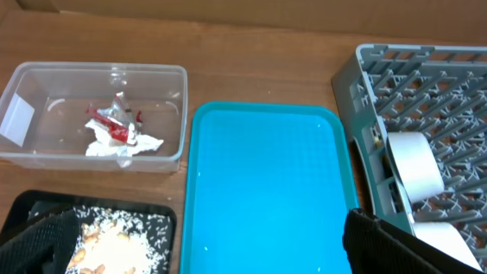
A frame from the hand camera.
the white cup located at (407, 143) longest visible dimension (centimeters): 10.2
